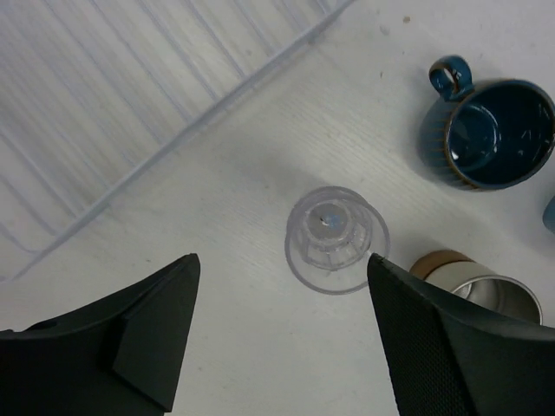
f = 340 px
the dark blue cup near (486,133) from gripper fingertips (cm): 24.2
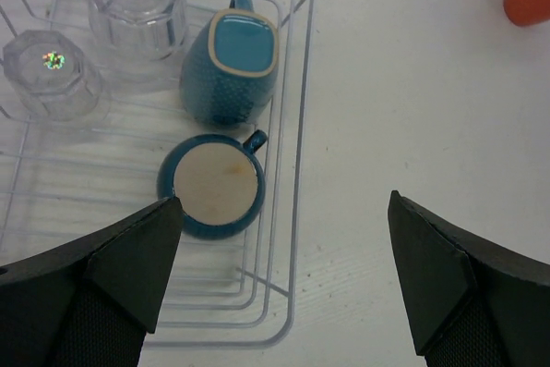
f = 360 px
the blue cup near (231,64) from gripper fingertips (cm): 14.2
